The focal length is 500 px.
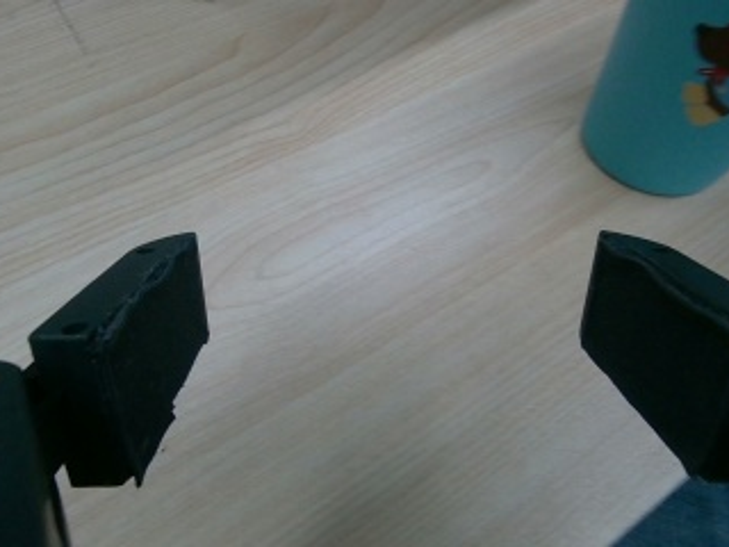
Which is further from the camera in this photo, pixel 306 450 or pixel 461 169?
pixel 461 169

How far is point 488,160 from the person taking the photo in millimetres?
217

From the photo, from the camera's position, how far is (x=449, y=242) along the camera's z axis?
7.76 inches

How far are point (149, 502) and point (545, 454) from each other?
0.411 ft

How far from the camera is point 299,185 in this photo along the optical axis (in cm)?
20.8

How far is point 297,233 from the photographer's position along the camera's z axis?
0.20 meters

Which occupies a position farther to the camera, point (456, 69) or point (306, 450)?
point (456, 69)

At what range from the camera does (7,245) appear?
19.2cm

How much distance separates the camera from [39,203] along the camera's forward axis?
0.662 ft

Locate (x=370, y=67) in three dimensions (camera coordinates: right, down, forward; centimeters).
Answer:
(0.3, -10.1, 24.1)

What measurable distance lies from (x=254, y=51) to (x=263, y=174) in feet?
0.26

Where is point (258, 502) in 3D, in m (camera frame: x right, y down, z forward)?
(-0.033, 0.070, 0.151)

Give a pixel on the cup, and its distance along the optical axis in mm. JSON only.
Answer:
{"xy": [700, 92], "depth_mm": 164}

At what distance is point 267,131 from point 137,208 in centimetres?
6.6

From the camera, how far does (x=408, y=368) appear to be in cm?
17.2

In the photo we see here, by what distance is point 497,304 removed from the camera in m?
0.18

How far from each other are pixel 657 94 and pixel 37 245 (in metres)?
0.24
